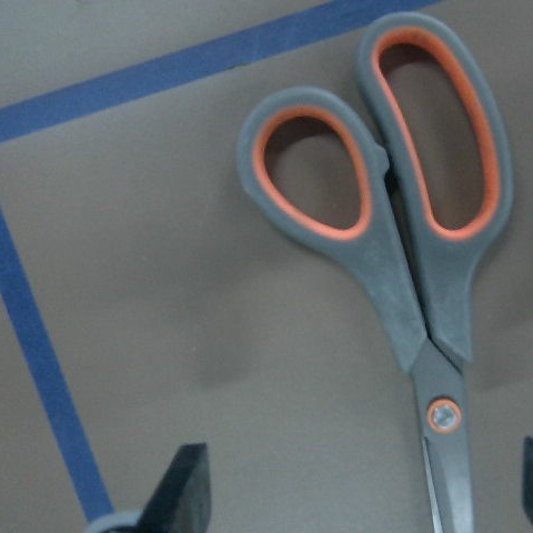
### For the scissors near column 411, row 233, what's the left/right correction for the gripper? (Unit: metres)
Right 0.015 meters

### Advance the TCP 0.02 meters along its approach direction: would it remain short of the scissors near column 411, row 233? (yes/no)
No

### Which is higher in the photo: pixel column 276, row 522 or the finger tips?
The finger tips

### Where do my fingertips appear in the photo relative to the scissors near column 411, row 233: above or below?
Below

